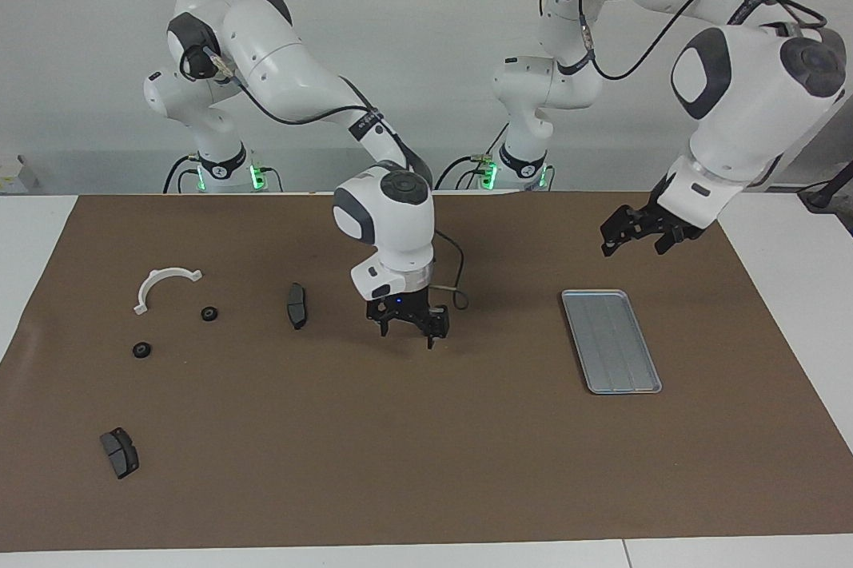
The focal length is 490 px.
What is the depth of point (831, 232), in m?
1.210
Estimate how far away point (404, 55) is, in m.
1.611
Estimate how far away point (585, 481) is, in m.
0.841
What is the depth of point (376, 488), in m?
0.828
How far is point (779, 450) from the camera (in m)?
0.887
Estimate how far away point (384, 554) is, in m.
0.774
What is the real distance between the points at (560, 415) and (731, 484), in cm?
29.7
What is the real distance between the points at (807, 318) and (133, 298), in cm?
144.6
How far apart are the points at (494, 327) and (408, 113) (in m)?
1.063
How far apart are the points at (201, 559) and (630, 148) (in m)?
2.004
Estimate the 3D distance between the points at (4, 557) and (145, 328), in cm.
42.5
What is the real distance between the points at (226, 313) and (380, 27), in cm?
105.7
